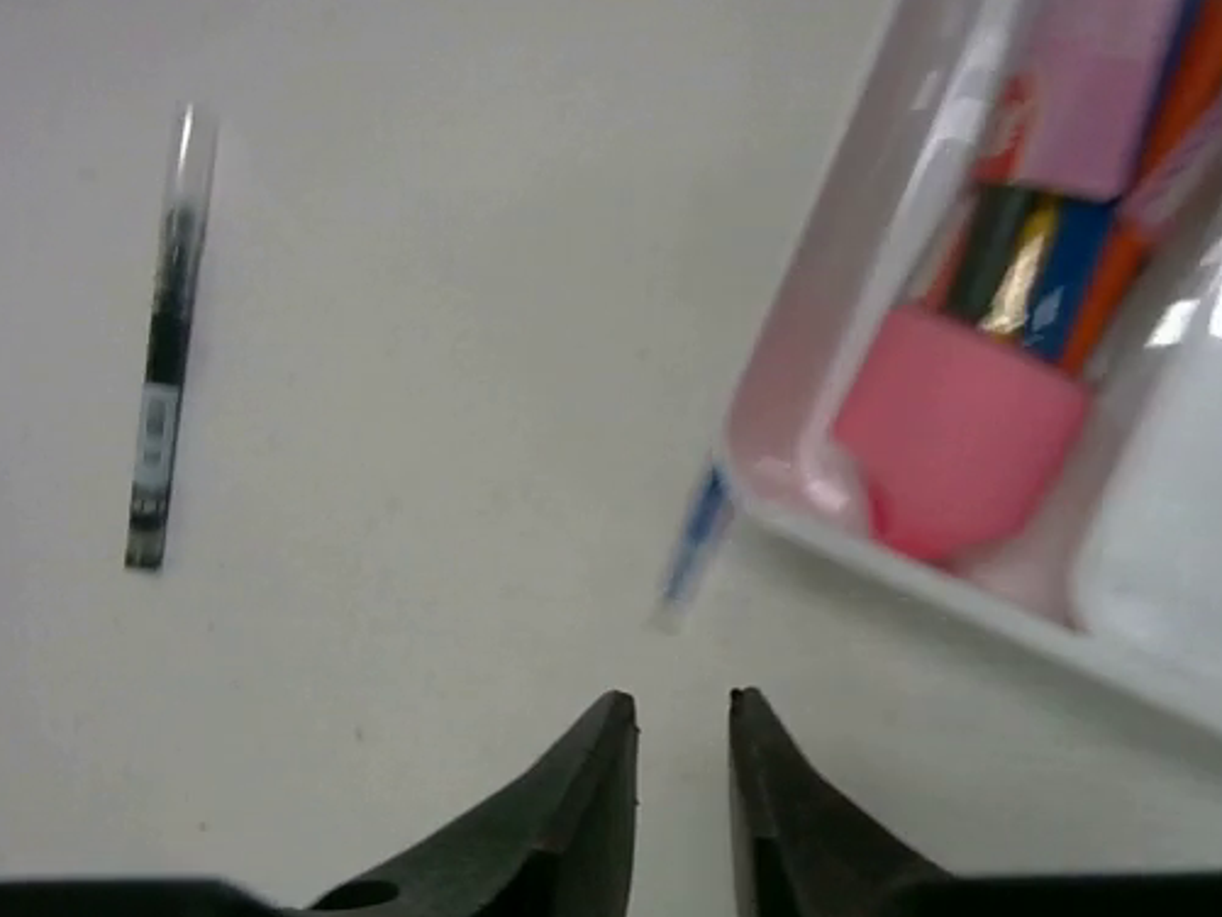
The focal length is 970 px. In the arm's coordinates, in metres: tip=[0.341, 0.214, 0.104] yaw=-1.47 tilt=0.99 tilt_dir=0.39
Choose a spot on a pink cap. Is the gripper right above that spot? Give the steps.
Pink cap: at (959, 425)
Going straight down, the gripper lands at: (832, 684)
Offset right in the image ≈ 0.038 m
Offset up in the image ≈ 0.047 m
Image right, in the arm's axes = (cos(yaw), sin(yaw)) = (cos(-1.47), sin(-1.47)) = (0.101, -0.995)
Image up, in the arm's axes = (-sin(yaw), cos(yaw)) = (0.995, 0.101)
Move = offset right × image right + offset up × image up = 0.038 × (0.101, -0.995) + 0.047 × (0.995, 0.101) = (0.051, -0.033) m
New position = tip + move = (0.341, 0.214) + (0.051, -0.033) = (0.392, 0.181) m
Distance to move = √(0.051² + (-0.033)²) = 0.061 m
Lined up (within 0.02 m)? 0.061 ≥ 0.02, so no
